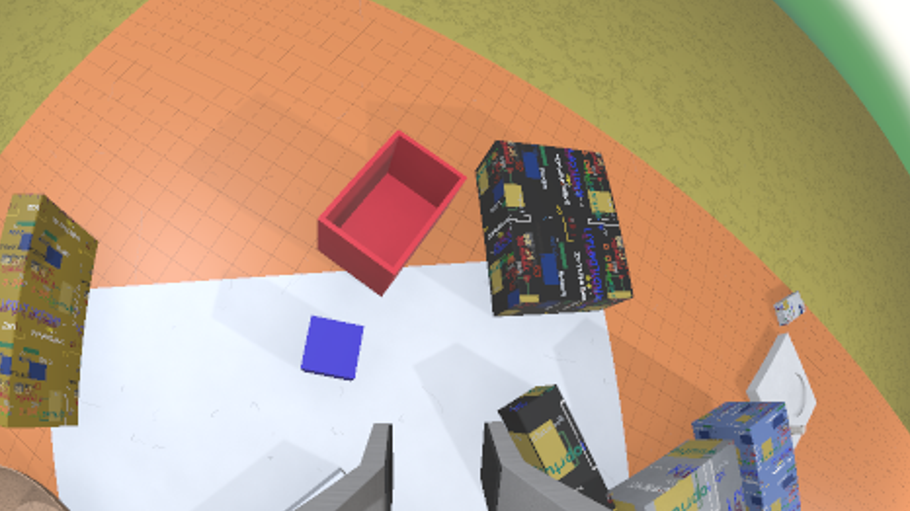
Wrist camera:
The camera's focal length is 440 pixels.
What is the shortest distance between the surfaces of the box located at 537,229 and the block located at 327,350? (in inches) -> roughly 3.9 inches
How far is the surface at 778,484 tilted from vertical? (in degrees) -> roughly 80 degrees
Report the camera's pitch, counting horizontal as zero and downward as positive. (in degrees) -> roughly 65 degrees
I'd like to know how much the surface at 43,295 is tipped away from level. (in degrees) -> roughly 90 degrees
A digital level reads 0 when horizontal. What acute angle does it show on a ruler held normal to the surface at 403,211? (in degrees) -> roughly 90 degrees
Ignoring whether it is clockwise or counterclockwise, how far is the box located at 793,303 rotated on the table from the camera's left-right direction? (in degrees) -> roughly 17 degrees
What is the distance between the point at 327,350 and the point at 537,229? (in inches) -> roughly 6.4 inches
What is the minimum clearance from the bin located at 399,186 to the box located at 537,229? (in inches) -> roughly 1.2 inches
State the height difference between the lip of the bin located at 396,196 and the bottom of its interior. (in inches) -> roughly 2.1 inches
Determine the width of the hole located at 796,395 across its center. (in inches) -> roughly 2.0 inches
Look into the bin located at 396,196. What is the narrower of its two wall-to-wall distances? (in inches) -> roughly 2.0 inches
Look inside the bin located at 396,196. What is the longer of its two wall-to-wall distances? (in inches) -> roughly 3.1 inches
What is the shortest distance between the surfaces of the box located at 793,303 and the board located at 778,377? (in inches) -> roughly 0.5 inches
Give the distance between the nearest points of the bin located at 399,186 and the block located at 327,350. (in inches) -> roughly 1.2 inches
